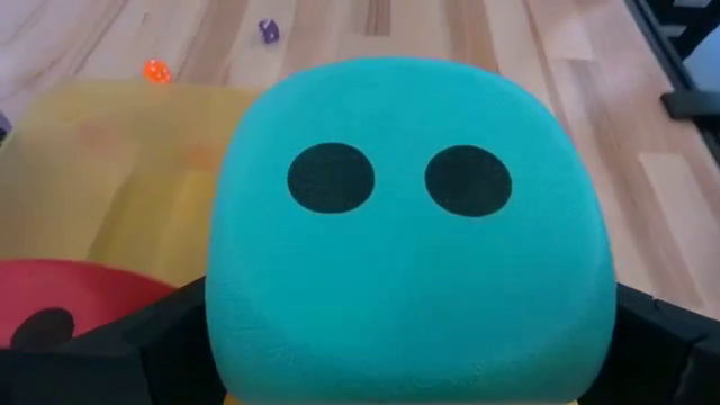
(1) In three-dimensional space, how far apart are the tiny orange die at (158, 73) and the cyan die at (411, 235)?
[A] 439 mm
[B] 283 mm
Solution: [B] 283 mm
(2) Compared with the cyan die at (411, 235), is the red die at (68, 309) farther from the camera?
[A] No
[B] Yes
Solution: [B] Yes
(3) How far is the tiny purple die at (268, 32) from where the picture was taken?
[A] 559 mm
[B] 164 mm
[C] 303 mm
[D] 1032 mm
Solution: [C] 303 mm
